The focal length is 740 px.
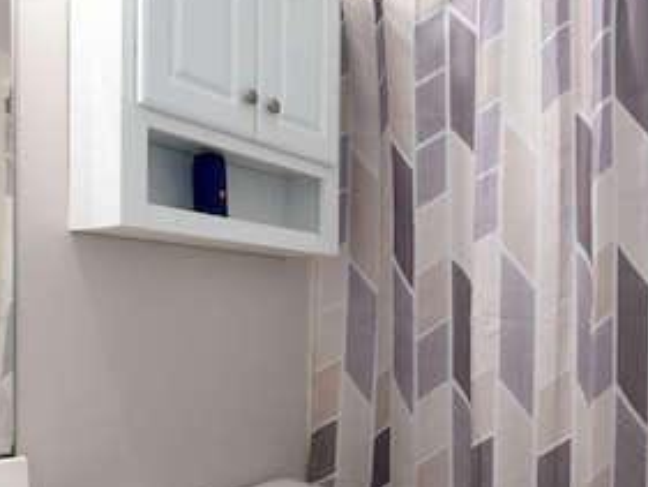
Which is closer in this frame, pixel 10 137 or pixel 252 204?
pixel 10 137

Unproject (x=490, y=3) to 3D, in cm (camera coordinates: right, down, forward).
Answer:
(38, -53, 173)

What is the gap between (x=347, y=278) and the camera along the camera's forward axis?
1.87m

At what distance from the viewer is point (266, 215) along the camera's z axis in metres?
1.73

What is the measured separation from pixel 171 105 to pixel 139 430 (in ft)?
2.02

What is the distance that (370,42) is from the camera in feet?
6.24

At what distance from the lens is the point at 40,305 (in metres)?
1.26

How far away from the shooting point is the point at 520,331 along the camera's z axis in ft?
5.26

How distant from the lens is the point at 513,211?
64.4 inches

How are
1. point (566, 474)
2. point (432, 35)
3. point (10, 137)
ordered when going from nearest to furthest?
point (10, 137)
point (566, 474)
point (432, 35)

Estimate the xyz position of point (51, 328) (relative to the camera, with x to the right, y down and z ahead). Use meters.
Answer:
(-0.47, 0.15, 1.28)

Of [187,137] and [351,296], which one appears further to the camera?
[351,296]

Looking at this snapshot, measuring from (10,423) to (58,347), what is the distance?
0.15m

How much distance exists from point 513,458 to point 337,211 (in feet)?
2.26

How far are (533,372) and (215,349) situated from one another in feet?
2.29

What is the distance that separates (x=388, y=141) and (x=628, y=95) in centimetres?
56

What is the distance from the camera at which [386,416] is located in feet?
5.94

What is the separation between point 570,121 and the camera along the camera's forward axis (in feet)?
5.22

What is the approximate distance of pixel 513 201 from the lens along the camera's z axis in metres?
1.64

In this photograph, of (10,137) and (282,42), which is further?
(282,42)

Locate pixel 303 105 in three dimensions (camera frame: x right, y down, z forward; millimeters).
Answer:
(-42, -287, 1611)

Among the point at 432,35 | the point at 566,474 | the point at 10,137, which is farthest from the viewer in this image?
the point at 432,35

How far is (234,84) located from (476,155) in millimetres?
591
